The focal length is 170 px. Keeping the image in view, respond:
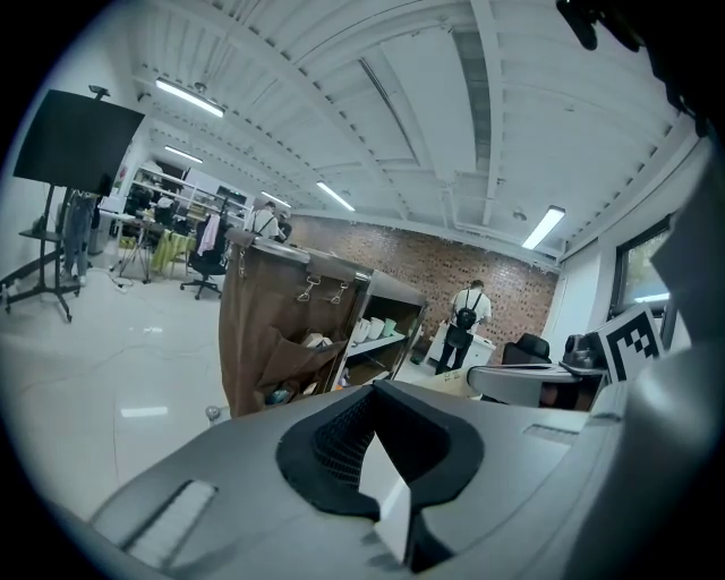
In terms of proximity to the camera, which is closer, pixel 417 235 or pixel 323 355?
pixel 323 355

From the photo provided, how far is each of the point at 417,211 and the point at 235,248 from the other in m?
3.723

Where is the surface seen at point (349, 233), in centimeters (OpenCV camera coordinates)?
(-44.5, -155.2, 437.7)

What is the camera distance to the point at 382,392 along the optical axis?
0.092m

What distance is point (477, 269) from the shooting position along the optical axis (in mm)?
2984

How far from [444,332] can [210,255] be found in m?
4.092

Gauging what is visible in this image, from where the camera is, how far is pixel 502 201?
1988 millimetres

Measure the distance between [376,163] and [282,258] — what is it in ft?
9.606

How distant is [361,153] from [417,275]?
2.445 m

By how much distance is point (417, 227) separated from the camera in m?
3.572

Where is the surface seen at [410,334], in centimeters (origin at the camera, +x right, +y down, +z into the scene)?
(30.8, 29.6, 114.7)

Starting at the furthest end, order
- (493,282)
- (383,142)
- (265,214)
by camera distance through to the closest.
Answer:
(493,282)
(265,214)
(383,142)

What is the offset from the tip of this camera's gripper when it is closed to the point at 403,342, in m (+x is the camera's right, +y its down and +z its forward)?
(0.258, 0.305, 1.058)

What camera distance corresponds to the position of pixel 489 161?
1.459 metres

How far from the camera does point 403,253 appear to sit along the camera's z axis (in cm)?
364.3

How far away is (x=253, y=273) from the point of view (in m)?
0.299

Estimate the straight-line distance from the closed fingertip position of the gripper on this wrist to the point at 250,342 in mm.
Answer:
326

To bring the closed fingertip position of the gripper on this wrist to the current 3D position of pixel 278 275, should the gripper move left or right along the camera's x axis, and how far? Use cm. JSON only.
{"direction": "left", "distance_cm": 17.8}

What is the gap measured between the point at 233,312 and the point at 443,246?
3.664 meters

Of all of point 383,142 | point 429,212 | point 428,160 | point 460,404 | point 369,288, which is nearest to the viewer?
point 460,404

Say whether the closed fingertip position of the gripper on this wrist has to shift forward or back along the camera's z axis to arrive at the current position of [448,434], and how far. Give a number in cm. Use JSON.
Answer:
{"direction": "back", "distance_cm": 6.2}

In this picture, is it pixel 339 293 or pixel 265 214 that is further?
pixel 265 214

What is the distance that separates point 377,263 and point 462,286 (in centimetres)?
188.1

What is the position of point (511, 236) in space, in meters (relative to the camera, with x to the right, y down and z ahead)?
(2.652, -1.029, 2.485)

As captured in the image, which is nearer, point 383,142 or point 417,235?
point 383,142

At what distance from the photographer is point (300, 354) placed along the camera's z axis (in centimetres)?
35.1

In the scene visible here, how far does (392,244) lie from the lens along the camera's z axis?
12.454 ft
